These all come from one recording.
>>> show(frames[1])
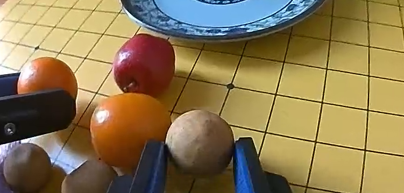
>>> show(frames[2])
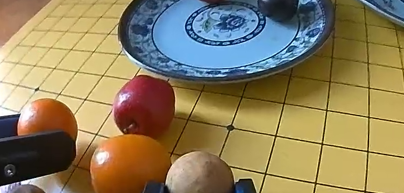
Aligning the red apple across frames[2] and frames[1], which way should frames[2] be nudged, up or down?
up
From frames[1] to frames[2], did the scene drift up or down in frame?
down
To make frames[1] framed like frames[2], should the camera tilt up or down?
up
